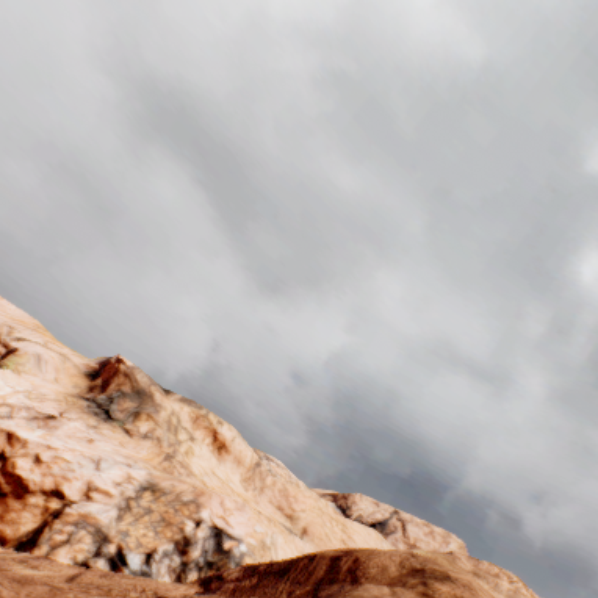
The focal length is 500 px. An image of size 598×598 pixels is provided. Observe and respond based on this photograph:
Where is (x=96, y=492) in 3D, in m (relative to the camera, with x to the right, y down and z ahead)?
(-10.11, 9.78, 23.39)

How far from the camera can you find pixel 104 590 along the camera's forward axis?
9308mm

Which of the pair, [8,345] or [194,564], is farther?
[8,345]

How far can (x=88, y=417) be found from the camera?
33135mm

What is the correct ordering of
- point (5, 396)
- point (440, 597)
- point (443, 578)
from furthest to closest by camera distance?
1. point (5, 396)
2. point (443, 578)
3. point (440, 597)

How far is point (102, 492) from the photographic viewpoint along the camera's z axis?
23497 millimetres

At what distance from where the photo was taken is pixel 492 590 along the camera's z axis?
14.2 metres

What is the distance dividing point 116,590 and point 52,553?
14.2 meters

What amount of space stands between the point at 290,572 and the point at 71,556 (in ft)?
46.5

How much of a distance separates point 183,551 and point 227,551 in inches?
87.9

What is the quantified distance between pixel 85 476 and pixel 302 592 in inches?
662

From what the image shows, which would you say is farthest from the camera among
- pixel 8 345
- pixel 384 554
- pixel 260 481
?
pixel 260 481

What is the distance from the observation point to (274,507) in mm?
39589

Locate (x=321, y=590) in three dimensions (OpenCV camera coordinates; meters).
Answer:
(0.50, 6.56, 10.27)

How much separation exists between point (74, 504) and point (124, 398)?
48.7ft

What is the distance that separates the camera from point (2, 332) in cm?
3604

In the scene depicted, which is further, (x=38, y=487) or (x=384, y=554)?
(x=38, y=487)

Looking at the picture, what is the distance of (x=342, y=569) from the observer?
1112 centimetres

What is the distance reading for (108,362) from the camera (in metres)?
40.7

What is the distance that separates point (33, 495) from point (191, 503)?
757cm

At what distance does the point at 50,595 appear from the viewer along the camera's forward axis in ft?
26.3

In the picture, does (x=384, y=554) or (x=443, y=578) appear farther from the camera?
(x=384, y=554)

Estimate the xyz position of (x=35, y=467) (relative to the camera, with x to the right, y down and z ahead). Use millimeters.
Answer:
(-12722, 8261, 22730)
